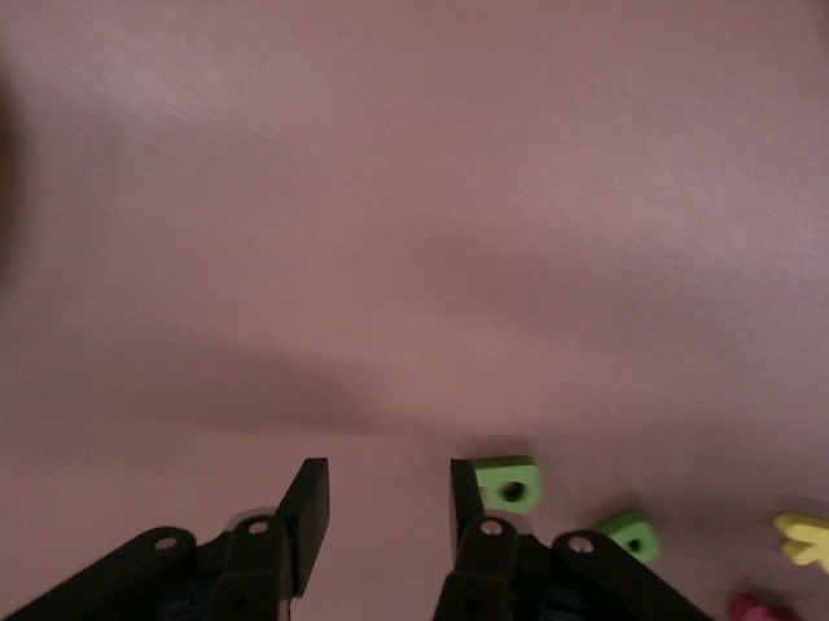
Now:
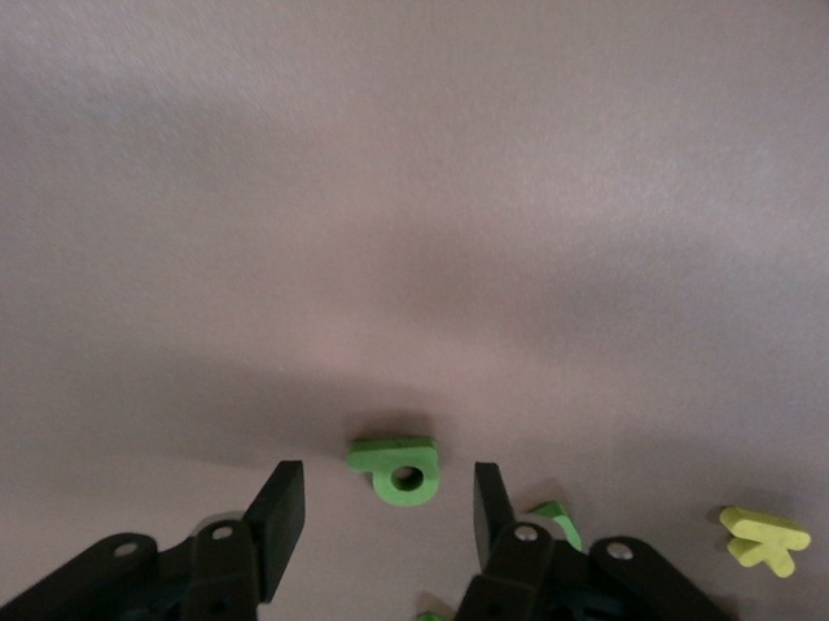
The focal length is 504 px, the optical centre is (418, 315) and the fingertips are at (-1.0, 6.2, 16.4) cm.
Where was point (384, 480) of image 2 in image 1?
[492, 493]
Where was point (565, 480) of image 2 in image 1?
[642, 492]
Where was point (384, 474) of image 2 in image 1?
[492, 488]
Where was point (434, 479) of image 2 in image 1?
[534, 492]
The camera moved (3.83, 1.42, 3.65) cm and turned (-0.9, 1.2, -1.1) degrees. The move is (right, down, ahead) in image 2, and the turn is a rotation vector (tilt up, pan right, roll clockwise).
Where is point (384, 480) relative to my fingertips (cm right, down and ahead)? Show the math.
Match in image 1: (492, 493)
Lens distortion: small
Without the rotation = (492, 493) rotated by (0.9, -1.2, 1.1) degrees = (478, 485)
Disparity in x = 478 - 384 = 94 px
Pixels from centre = 478 - 418 = 60 px
Depth = (focal length * move right - pixels from centre * move ahead) / disparity = (504 * 3.83 - 60 * 3.65) / 94 = (1930.32 - 219) / 94 = 1711.32 / 94 = 18.2 cm
Right of the camera = (x - centre x) * depth / focal length = (384 - 418) * 18.2 / 504 = -1.2 cm
Down from the camera = (y - centre y) * depth / focal length = (480 - 315) * 18.2 / 504 = 6.0 cm
From the fingertips = (right, down, depth) - fingertips = (-1.2, 6.0, 18.2) - (-1.0, 6.2, 16.4) = (-0.2, -0.2, 1.8) cm
If I closed now, would that point be between the fingertips? no
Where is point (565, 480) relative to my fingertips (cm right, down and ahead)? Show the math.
Match in image 1: (642, 492)
Lens distortion: small
Without the rotation = (642, 492) rotated by (0.9, -1.2, 1.1) degrees = (625, 486)
Disparity in x = 625 - 565 = 60 px
Pixels from centre = 625 - 418 = 207 px
Depth = (focal length * move right - pixels from centre * move ahead) / disparity = (504 * 3.83 - 207 * 3.65) / 60 = (1930.32 - 755.55) / 60 = 1174.77 / 60 = 19.6 cm
Right of the camera = (x - centre x) * depth / focal length = (565 - 418) * 19.6 / 504 = 5.7 cm
Down from the camera = (y - centre y) * depth / focal length = (480 - 315) * 19.6 / 504 = 6.4 cm
From the fingertips = (right, down, depth) - fingertips = (5.7, 6.4, 19.6) - (-1.0, 6.2, 16.4) = (6.7, 0.2, 3.2) cm
If I closed now, would that point be between the fingertips? no
